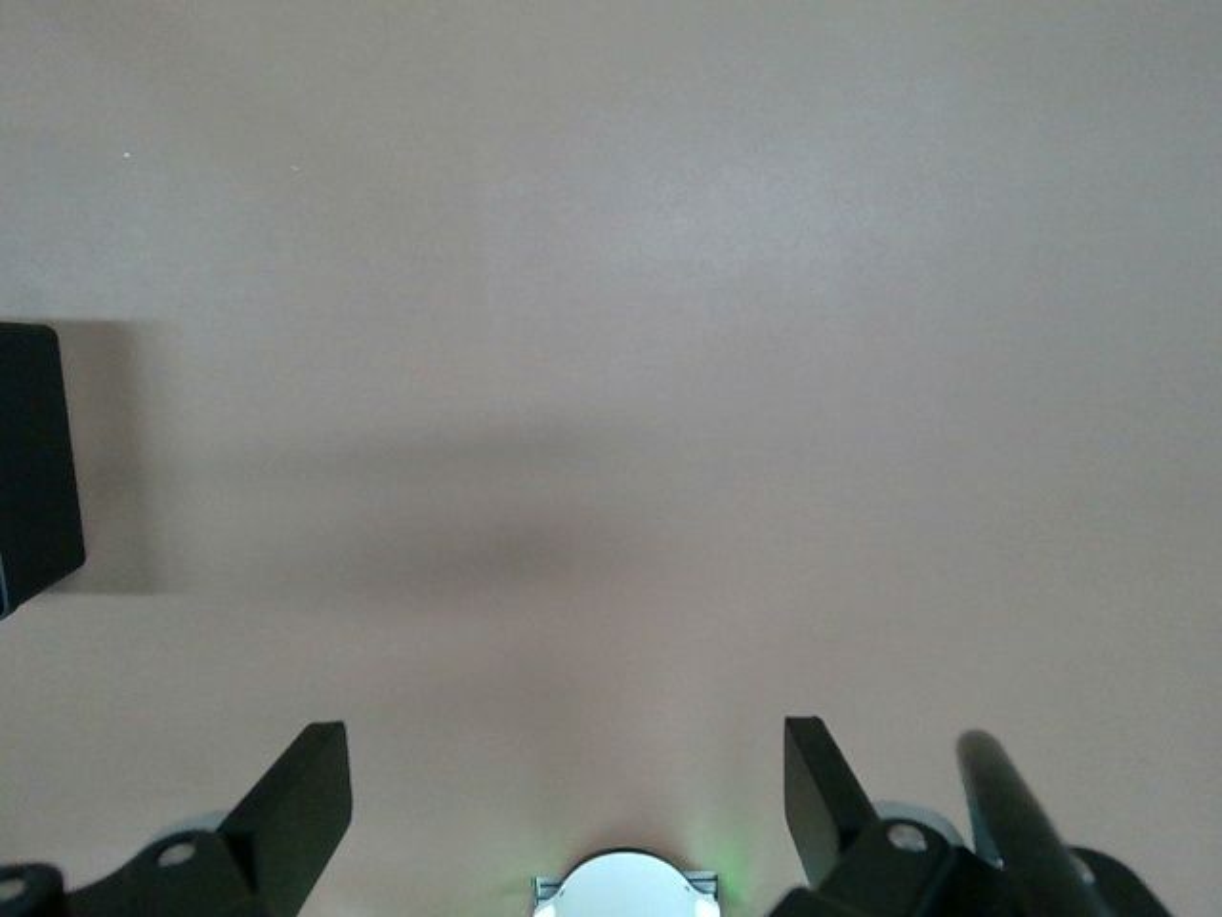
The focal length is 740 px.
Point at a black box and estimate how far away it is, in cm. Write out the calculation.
Pixel: (41, 505)
Edge pixels: (42, 327), (42, 589)
Span in the image = 589 - 327 = 262 px
Physical span ≈ 22.2 cm
Distance = focal length * physical span / span in the image = 740 * 22.2 / 262 = 62.7 cm
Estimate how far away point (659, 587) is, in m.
0.68
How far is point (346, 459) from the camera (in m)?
0.66
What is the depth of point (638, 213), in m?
0.62
